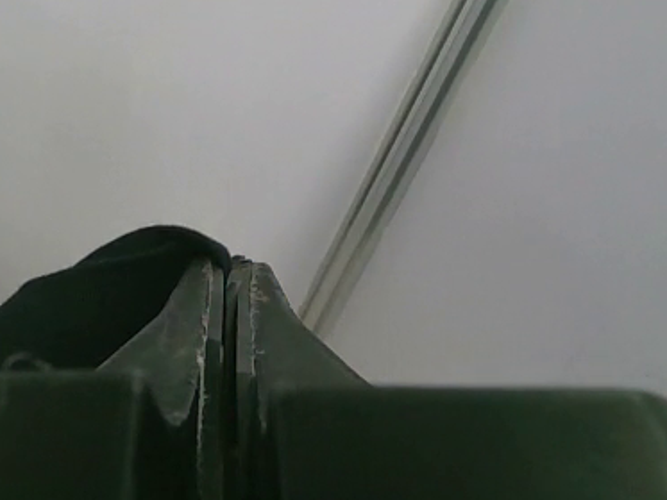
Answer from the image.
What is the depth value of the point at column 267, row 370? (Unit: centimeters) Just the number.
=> 8.5
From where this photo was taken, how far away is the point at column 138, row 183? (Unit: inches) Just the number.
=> 24.6
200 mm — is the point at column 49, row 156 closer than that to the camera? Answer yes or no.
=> No
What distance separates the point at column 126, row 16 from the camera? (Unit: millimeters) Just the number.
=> 515
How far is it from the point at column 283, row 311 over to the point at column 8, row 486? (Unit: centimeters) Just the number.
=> 7.9
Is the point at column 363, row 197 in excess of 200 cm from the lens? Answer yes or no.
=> No
